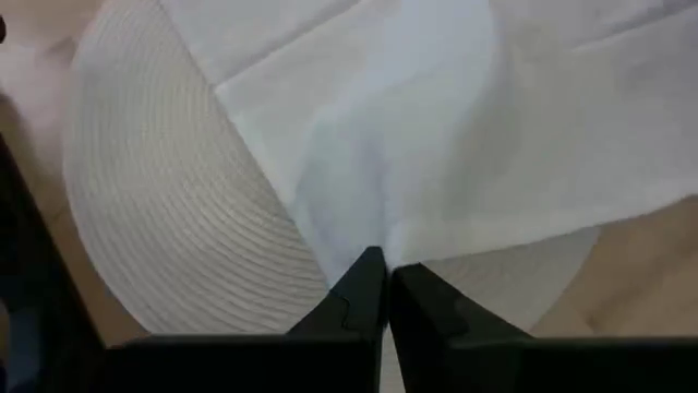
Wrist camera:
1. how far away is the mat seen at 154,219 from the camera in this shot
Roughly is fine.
~23 cm
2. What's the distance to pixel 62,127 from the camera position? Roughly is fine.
~24 cm
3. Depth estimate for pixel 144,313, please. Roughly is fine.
~22 cm
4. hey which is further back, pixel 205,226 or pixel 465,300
pixel 205,226
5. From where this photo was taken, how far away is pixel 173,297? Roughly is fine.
~22 cm
